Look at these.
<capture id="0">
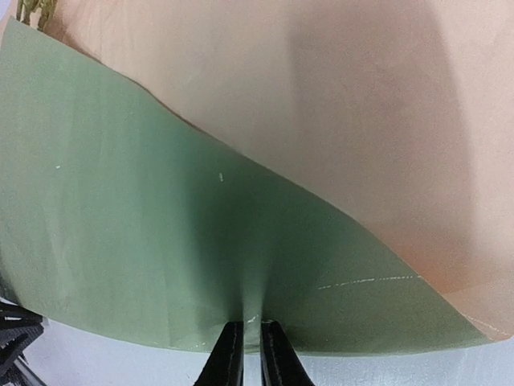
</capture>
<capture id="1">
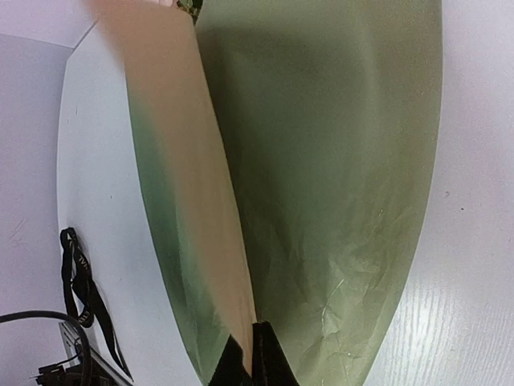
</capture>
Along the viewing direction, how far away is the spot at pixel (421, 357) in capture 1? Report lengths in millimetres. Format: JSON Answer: {"result_mm": 135}
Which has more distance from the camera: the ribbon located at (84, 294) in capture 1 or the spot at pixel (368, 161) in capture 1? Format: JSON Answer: {"result": "ribbon located at (84, 294) in capture 1"}
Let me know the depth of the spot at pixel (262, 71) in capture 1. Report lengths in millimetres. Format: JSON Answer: {"result_mm": 188}
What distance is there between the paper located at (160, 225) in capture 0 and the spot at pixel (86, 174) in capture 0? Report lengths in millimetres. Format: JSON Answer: {"result_mm": 54}
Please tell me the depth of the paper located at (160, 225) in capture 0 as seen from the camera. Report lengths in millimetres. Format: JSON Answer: {"result_mm": 102}
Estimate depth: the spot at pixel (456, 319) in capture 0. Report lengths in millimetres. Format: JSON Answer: {"result_mm": 67}
